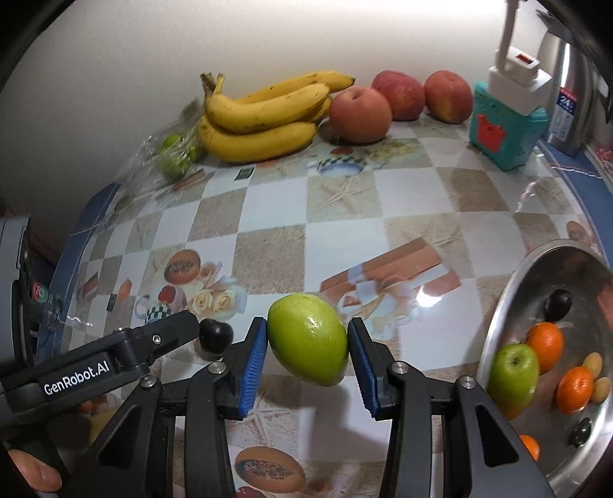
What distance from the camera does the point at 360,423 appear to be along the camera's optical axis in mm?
124

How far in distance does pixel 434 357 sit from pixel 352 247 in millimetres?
104

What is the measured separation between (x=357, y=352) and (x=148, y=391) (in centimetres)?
8.4

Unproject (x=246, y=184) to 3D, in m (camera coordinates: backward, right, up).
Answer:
(-0.252, -0.067, 0.090)

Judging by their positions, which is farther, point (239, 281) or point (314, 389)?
point (239, 281)

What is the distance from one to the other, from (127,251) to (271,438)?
0.300m

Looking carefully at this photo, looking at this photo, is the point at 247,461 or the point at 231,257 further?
the point at 231,257

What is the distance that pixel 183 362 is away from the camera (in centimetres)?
17.3

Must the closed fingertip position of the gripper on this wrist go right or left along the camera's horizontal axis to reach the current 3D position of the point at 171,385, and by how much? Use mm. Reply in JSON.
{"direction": "left", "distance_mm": 50}

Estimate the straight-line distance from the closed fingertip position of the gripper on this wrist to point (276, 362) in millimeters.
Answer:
49

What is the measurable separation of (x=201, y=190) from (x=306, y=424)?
0.282 m

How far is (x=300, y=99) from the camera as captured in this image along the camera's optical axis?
8.70 inches

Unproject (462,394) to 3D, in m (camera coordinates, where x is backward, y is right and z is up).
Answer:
(-0.056, 0.053, -0.044)

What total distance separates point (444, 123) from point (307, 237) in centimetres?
26.1

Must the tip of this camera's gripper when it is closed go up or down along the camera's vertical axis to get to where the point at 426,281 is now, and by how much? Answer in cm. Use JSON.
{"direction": "up", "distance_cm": 2.3}

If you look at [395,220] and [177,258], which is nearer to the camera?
[395,220]

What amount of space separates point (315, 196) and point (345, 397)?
0.174m

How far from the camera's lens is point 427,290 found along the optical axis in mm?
153

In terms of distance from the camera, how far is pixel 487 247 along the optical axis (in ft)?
0.500

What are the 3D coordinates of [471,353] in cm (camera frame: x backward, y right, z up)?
(-12.4, 11.5, -6.2)

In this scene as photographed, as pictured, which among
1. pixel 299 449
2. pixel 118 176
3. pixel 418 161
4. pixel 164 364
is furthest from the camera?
pixel 118 176

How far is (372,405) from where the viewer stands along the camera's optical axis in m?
0.065

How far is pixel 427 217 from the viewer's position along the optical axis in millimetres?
179

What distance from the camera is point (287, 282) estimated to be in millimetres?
184

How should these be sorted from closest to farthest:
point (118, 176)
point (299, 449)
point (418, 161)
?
point (299, 449), point (418, 161), point (118, 176)

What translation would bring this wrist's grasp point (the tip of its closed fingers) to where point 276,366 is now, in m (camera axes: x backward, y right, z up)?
(-0.027, -0.021, -0.037)

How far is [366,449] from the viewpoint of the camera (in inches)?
4.46
